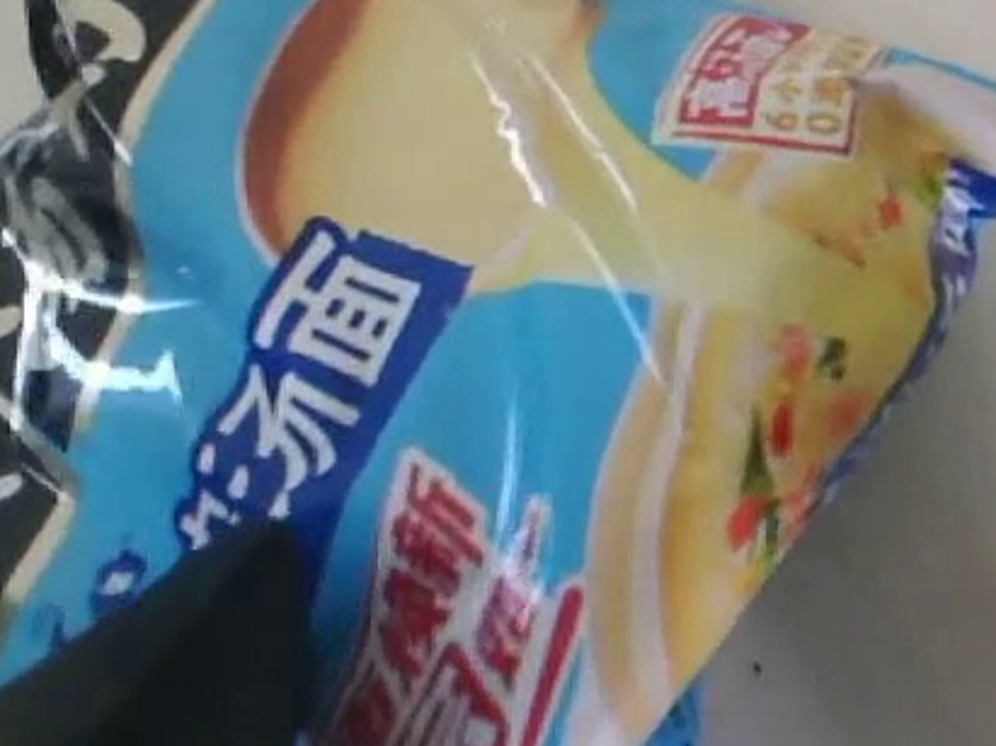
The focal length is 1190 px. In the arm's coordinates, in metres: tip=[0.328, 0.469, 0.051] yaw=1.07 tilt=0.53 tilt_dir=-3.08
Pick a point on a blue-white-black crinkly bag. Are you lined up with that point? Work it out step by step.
Blue-white-black crinkly bag: at (514, 364)
Where the gripper would land: (671, 601)
Offset right in the image ~ -0.011 m
Offset up in the image ~ 0.022 m
Image right, in the arm's axes = (cos(yaw), sin(yaw)) = (cos(1.07), sin(1.07)) = (0.480, 0.877)
Image up, in the arm's axes = (-sin(yaw), cos(yaw)) = (-0.877, 0.480)
Move = offset right * image right + offset up * image up = -0.011 * (0.480, 0.877) + 0.022 * (-0.877, 0.480) = (-0.025, 0.001) m
New position = tip + move = (0.328, 0.469) + (-0.025, 0.001) = (0.303, 0.470) m
Length of the move = sqrt((-0.025)**2 + 0.001**2) = 0.025 m
Lined up (within 0.02 m)? 0.025 >= 0.02, so no
